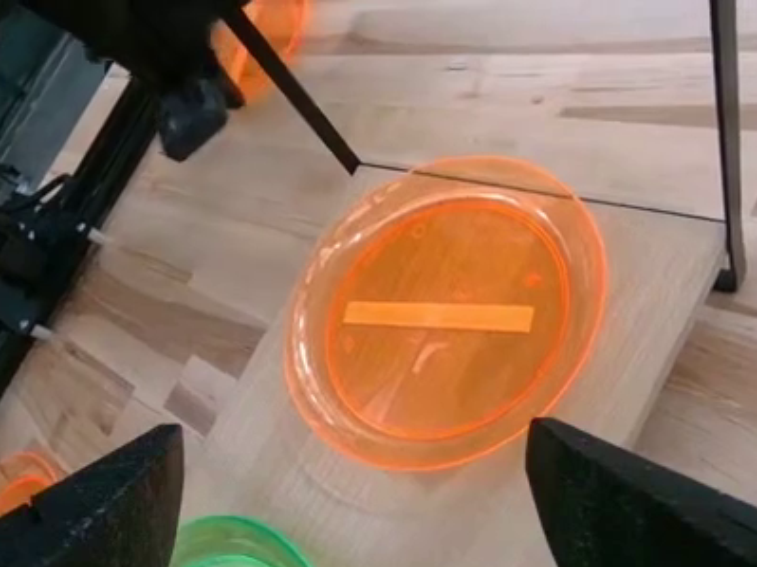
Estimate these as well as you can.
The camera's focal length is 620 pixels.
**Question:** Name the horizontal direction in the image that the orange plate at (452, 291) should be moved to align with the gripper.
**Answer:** left

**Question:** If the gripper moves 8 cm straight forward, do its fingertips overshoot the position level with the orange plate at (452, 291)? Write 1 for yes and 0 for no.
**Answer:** 0

